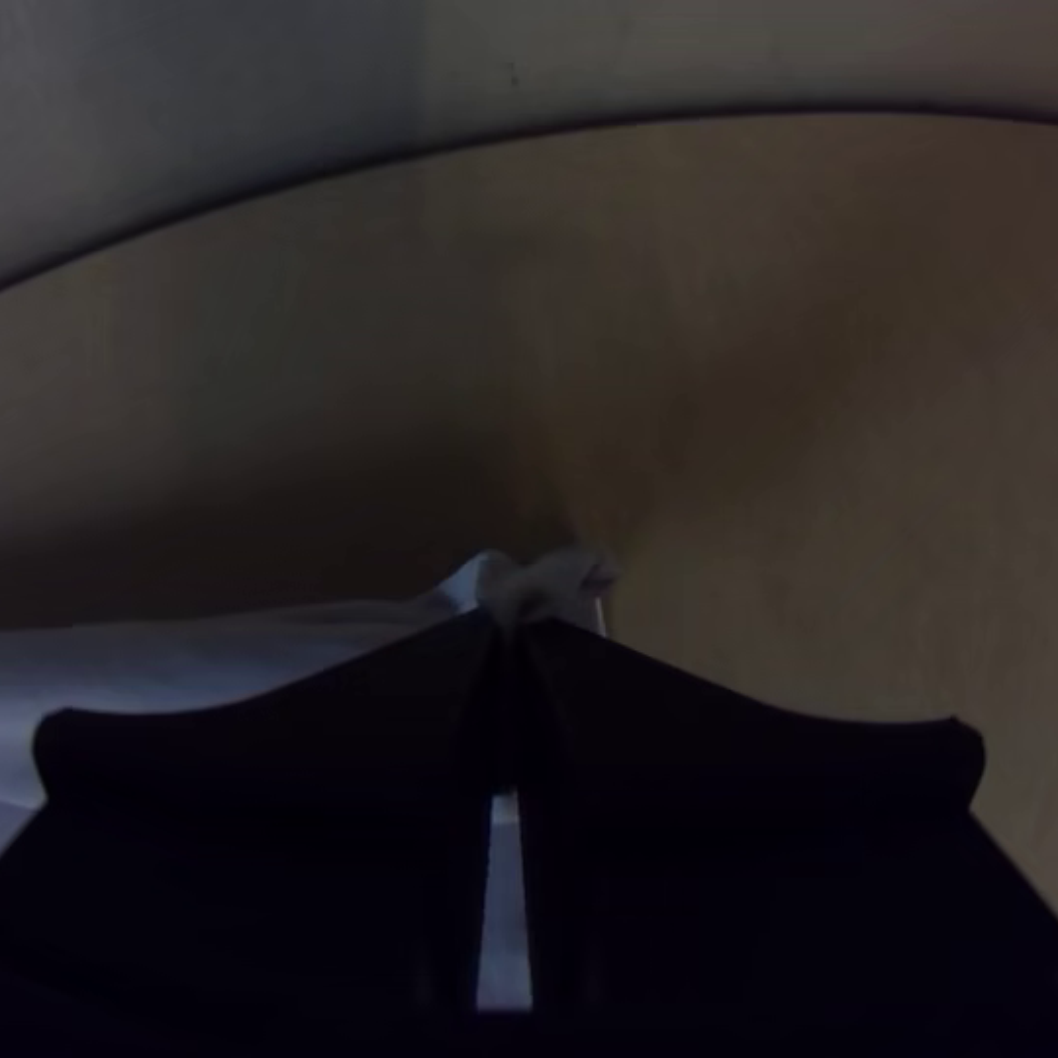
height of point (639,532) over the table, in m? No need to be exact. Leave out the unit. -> 0.00
